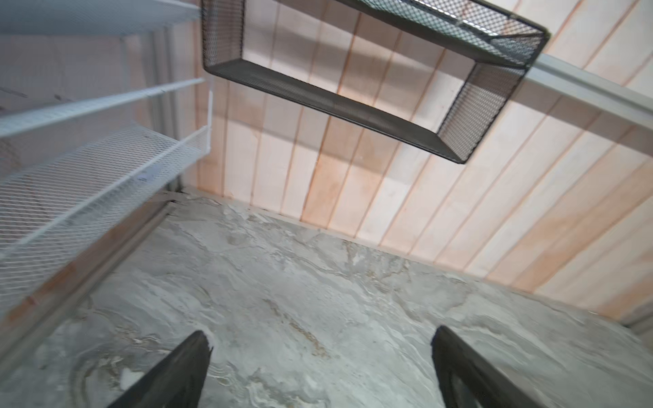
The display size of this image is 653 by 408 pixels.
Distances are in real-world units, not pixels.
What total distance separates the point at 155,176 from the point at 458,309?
55.8cm

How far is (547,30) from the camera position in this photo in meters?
0.21

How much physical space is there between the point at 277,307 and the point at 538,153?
53.4cm

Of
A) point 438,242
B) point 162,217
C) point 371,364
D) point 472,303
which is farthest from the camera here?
point 438,242

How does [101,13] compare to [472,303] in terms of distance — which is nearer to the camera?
[101,13]

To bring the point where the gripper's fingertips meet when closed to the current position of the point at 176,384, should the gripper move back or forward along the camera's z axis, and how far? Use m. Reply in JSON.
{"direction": "back", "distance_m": 0.022}

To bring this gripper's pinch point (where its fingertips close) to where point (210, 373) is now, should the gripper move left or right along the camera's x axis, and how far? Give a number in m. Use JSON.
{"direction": "left", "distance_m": 0.127}

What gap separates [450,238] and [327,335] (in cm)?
37.0

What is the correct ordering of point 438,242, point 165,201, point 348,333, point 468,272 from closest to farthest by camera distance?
point 348,333
point 165,201
point 438,242
point 468,272

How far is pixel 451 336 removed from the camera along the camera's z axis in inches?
3.31

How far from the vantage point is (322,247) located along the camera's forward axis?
1.550 ft

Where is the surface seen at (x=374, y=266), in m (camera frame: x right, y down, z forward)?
(0.114, 0.108, 0.475)

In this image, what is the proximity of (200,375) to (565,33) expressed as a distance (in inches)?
22.04

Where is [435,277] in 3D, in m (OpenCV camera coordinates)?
(0.256, 0.138, 0.503)

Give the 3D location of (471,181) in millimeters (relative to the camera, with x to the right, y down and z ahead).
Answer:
(308, -56, 463)

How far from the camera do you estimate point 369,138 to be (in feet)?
1.43

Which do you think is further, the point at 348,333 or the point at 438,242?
the point at 438,242

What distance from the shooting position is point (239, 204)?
0.51 meters

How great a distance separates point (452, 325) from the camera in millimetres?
420

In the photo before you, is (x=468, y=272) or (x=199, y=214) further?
(x=468, y=272)

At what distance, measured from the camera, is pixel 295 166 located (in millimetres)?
476

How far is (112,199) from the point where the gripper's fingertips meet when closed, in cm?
27.3

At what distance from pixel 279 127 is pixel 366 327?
0.37 m

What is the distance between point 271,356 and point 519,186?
21.30 inches

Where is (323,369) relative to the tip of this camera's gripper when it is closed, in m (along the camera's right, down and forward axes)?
(0.007, 0.148, 0.212)

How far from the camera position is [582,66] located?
0.35 metres

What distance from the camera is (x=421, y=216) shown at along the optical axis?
0.51 meters
